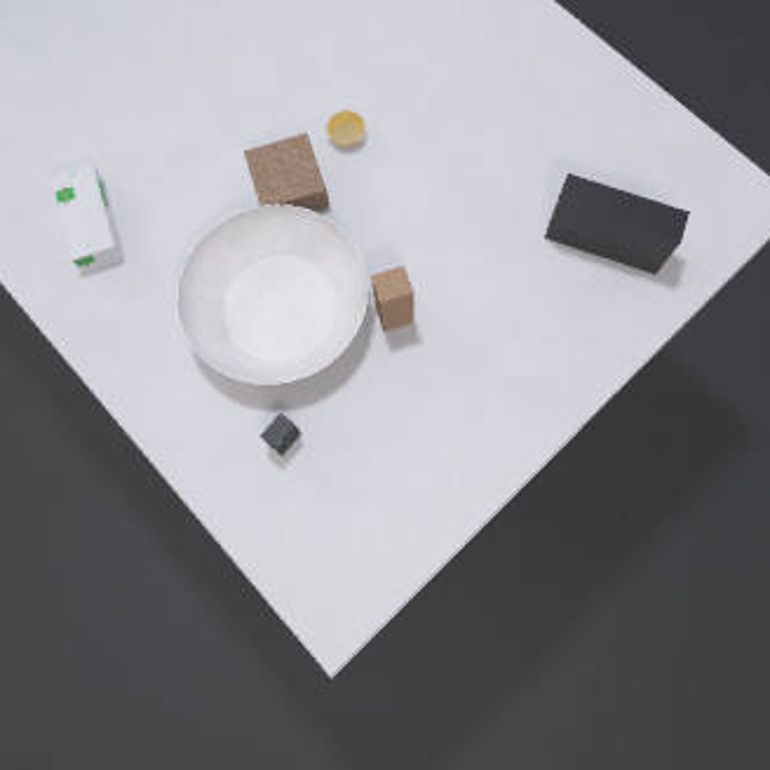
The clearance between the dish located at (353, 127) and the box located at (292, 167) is 2.7 centimeters.
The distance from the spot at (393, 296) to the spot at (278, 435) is 20.0 centimeters.
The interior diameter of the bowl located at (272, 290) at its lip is 21.9 centimeters.
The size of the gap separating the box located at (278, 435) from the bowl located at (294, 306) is 3.2 centimeters.
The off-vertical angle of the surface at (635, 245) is 0°.
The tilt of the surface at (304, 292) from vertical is 90°.
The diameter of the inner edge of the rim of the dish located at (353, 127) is 4.8 centimeters.
